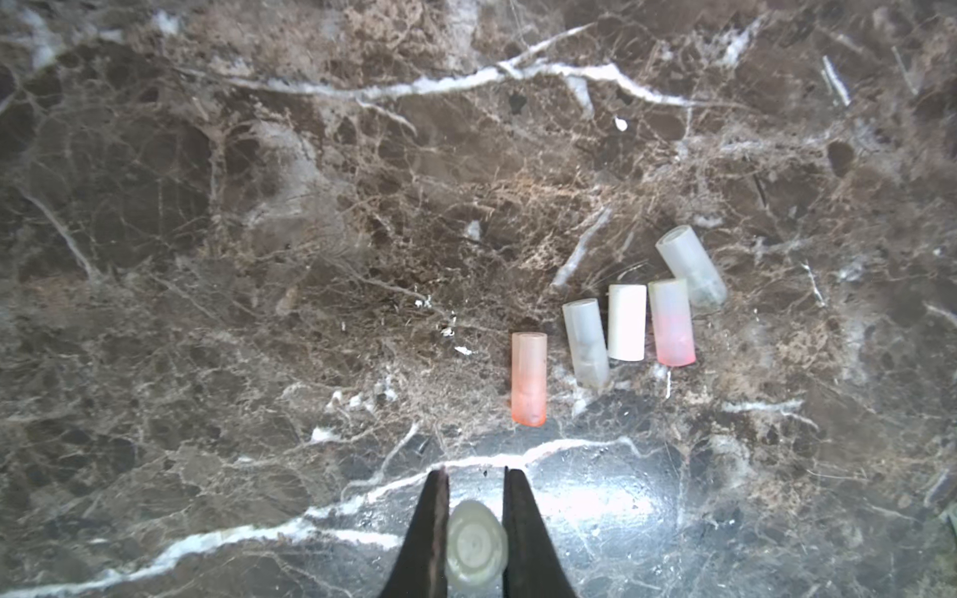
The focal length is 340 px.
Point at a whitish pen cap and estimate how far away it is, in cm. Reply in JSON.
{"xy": [474, 551], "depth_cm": 6.5}
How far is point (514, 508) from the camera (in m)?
0.072
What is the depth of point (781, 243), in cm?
16.9
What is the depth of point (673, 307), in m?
0.149
